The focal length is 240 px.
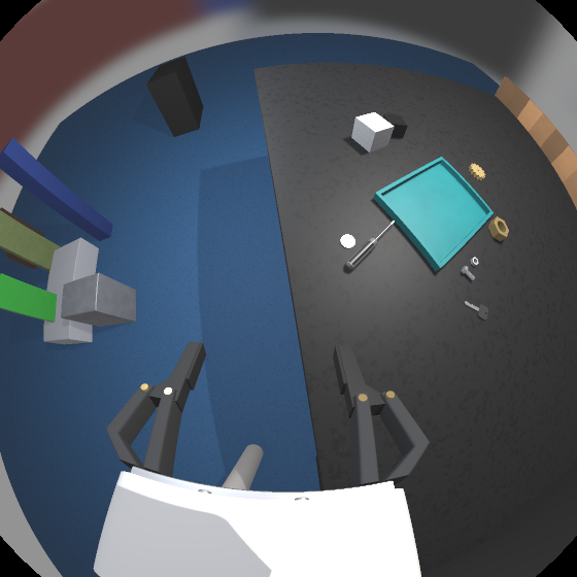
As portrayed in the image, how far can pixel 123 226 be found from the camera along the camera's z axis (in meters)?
1.331

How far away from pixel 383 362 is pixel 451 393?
5.01 inches

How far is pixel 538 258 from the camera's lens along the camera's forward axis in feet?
1.009

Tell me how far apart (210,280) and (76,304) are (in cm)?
74.5

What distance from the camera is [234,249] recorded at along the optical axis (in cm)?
122.2

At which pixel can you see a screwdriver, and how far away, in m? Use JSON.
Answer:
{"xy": [365, 249], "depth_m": 0.314}

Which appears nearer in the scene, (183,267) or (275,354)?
(275,354)

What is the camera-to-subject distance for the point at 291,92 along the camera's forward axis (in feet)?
1.485

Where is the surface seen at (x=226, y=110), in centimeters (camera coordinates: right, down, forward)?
(-54.0, -154.0, 159.6)

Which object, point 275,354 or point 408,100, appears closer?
point 408,100

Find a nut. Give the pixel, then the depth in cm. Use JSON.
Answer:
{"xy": [495, 230], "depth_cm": 31.3}

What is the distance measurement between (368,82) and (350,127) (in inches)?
10.70

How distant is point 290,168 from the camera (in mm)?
376

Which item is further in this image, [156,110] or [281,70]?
[156,110]

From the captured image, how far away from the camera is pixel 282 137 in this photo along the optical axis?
40.0cm

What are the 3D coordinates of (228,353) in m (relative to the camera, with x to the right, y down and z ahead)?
(-0.289, 0.314, 1.081)

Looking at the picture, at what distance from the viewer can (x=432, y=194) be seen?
348 millimetres

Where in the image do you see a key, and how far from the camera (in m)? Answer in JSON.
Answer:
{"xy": [479, 309], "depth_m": 0.290}

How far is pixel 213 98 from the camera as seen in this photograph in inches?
66.40

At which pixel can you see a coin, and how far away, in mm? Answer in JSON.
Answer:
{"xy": [347, 241], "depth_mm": 331}

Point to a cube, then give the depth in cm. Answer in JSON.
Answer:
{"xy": [372, 131], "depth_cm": 33.4}

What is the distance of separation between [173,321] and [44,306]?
0.927m

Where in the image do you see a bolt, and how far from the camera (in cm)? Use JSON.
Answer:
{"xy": [467, 272], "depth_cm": 30.2}
